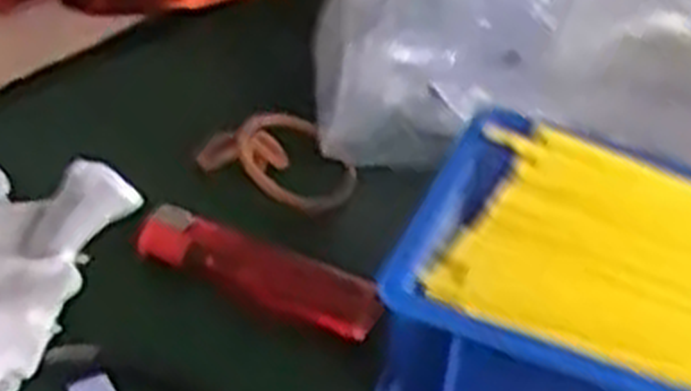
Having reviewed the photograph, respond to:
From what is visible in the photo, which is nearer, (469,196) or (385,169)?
(469,196)

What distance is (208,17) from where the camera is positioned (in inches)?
21.78

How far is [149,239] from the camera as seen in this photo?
16.44 inches

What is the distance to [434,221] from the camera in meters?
0.383

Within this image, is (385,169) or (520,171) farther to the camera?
(385,169)

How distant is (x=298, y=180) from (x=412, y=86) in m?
0.055

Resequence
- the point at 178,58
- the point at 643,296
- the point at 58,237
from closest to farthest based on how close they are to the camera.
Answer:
the point at 643,296 → the point at 58,237 → the point at 178,58

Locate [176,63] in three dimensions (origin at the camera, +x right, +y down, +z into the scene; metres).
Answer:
(-0.073, -0.057, 0.532)

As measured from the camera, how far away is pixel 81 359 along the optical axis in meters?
0.390

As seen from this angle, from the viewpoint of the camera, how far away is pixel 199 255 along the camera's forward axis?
0.417m

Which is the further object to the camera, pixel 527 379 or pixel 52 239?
pixel 52 239

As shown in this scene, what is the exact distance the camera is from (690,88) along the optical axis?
472 millimetres

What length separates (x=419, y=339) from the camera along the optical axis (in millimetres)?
358

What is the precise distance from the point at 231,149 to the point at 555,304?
15.5cm

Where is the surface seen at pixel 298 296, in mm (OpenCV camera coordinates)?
(-16, 34, 411)

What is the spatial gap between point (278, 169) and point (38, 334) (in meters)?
0.119

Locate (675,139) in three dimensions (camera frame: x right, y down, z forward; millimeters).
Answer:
(126, -21, 483)

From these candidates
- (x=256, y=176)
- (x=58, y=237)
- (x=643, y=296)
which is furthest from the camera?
(x=256, y=176)

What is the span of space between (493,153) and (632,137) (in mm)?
109

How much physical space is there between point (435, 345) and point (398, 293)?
0.018m

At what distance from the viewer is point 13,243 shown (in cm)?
41.4

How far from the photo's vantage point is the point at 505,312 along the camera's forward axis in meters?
0.360

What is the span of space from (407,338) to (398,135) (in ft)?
0.419
